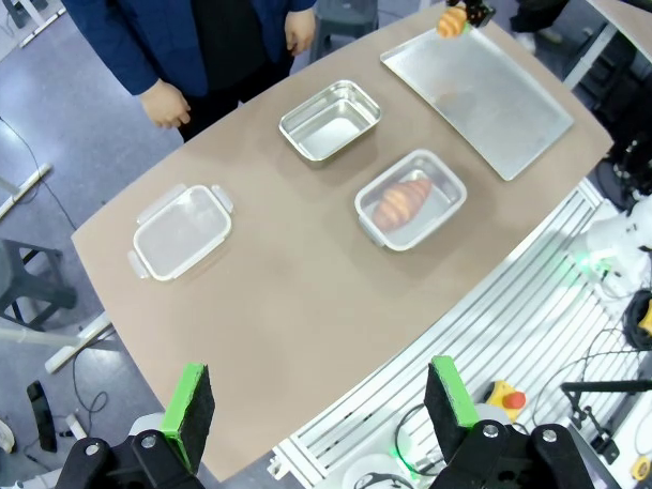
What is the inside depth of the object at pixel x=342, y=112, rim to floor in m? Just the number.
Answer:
0.05
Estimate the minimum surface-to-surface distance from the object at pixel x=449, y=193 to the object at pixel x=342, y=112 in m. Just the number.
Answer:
0.11
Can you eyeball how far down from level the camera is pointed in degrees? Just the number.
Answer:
74
